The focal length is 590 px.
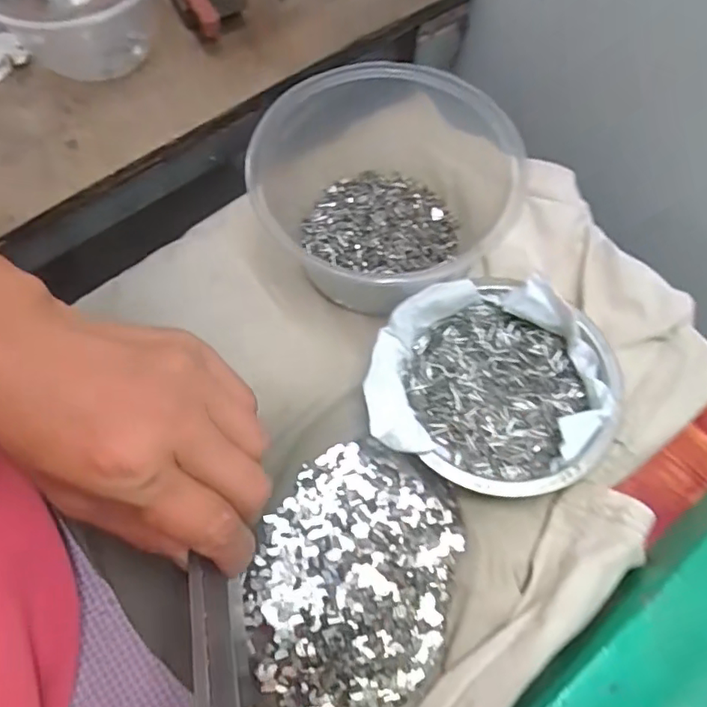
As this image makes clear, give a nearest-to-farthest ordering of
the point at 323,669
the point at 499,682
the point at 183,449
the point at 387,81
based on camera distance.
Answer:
the point at 183,449 < the point at 499,682 < the point at 323,669 < the point at 387,81

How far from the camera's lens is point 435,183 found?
0.38 metres

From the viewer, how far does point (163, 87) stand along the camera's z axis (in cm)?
38.0

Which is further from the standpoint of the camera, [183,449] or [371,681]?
[371,681]

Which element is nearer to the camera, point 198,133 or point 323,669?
point 323,669

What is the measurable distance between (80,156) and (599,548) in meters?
0.36

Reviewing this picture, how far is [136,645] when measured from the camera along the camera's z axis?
0.28 metres

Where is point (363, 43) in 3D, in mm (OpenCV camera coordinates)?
(7, -215, 407)

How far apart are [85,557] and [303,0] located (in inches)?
15.13

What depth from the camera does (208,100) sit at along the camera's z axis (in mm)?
383

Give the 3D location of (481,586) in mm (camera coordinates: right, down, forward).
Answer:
(62, 112, 282)

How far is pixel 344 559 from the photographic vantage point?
286mm

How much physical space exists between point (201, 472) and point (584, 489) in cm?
19.5

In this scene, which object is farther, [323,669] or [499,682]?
[323,669]

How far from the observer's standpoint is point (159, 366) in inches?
8.31

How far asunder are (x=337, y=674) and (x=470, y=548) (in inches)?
3.38

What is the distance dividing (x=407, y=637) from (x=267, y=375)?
0.15 meters

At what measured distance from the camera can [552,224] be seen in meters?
0.38

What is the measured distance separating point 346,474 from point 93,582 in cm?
13.5

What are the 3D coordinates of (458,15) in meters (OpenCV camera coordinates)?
(0.079, -0.255, 0.442)

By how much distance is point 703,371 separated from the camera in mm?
337

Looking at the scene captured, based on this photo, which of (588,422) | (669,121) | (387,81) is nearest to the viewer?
(588,422)

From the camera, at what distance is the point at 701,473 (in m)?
0.33
